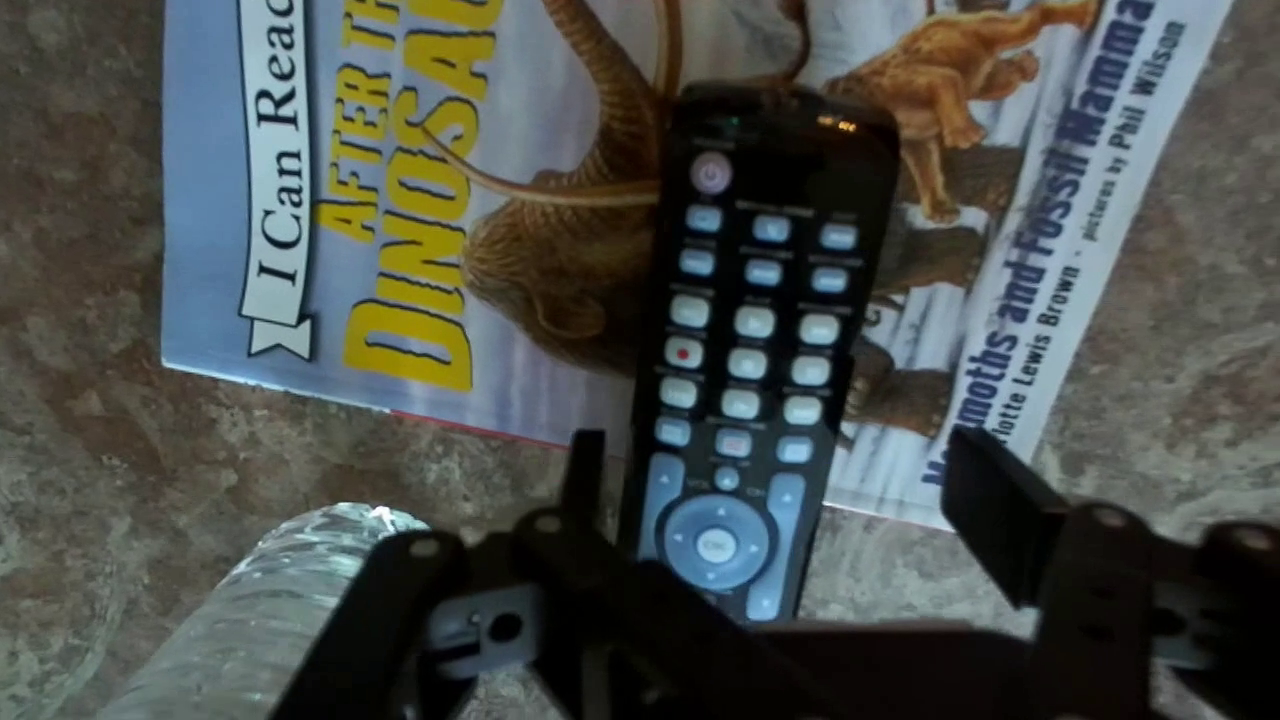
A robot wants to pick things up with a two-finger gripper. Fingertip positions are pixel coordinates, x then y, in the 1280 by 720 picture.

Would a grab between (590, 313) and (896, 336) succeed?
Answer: Yes

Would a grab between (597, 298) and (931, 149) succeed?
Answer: Yes

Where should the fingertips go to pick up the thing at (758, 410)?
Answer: [[596, 327], [880, 366]]

